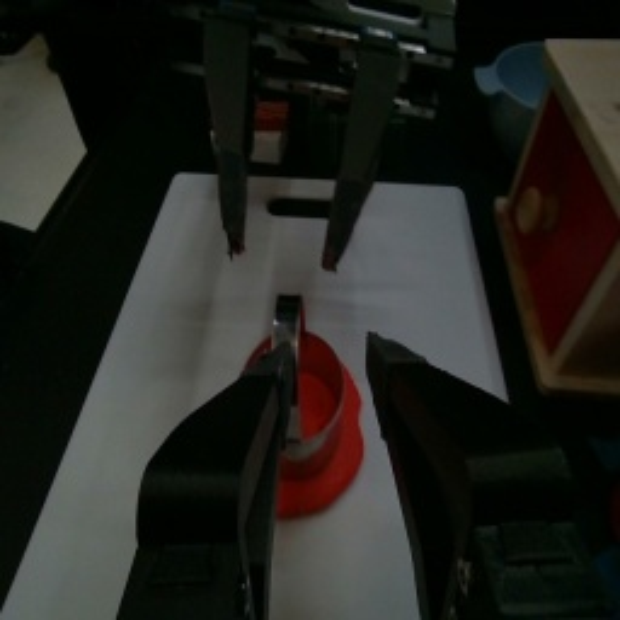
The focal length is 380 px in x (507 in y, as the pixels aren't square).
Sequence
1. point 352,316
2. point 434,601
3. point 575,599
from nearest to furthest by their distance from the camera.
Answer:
point 575,599
point 434,601
point 352,316

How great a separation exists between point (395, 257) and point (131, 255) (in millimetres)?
210

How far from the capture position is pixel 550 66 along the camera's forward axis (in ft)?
0.756

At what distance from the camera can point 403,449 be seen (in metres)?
0.116

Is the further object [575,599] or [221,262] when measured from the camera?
[221,262]

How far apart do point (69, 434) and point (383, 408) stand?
20.0cm

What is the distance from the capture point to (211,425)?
3.40 inches

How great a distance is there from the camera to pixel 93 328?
26.7cm

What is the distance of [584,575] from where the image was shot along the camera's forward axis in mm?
65

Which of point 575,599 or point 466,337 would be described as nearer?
point 575,599

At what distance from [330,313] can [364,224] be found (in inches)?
3.12

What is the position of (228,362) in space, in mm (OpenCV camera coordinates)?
(-53, 26, 250)

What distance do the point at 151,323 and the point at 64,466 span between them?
3.33 inches

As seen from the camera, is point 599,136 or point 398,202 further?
point 398,202

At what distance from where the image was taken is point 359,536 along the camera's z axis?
0.640ft

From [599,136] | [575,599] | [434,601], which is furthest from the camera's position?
[599,136]

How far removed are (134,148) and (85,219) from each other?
8.3cm

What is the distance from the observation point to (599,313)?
0.664ft

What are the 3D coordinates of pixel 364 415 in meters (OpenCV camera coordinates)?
(0.033, 0.048, 0.230)

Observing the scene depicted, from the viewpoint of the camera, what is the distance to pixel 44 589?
0.186 metres

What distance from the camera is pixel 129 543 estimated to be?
19.5 centimetres

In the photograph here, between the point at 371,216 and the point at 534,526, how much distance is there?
0.265 meters

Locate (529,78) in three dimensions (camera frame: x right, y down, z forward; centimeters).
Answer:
(20.3, -16.0, 34.7)
